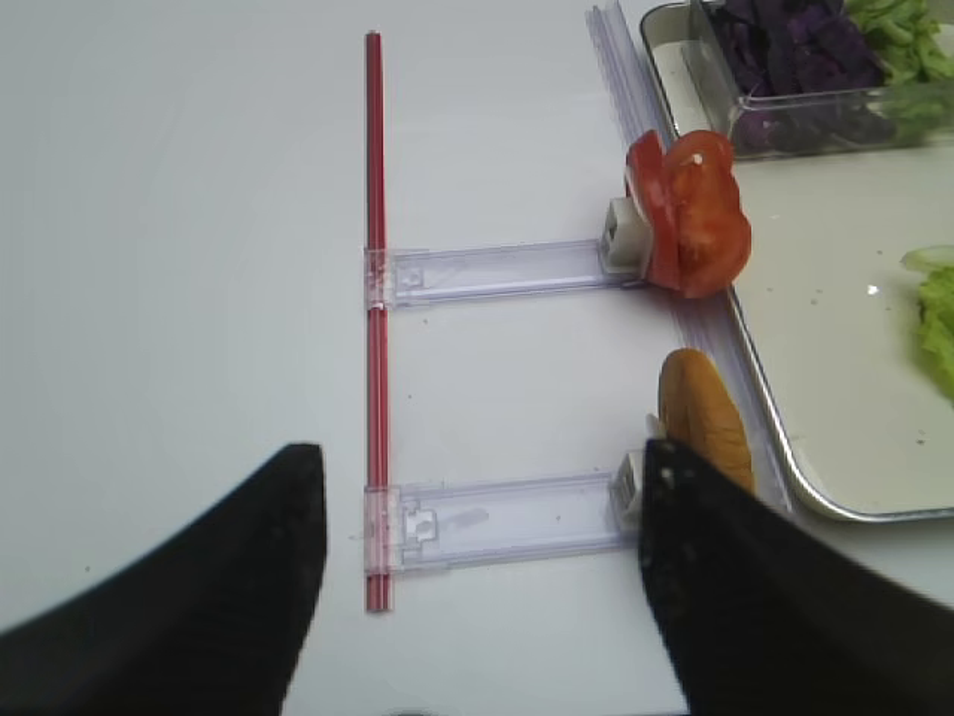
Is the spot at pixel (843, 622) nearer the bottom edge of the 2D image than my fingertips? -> Yes.
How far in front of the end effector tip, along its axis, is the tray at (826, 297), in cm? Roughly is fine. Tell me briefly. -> 27 centimetres in the pointing direction.
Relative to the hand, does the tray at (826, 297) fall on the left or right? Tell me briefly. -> The answer is right.
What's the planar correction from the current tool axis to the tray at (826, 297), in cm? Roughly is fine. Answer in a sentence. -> It's 19 centimetres right and 6 centimetres down in the gripper's frame.
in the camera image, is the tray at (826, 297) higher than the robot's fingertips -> Yes.
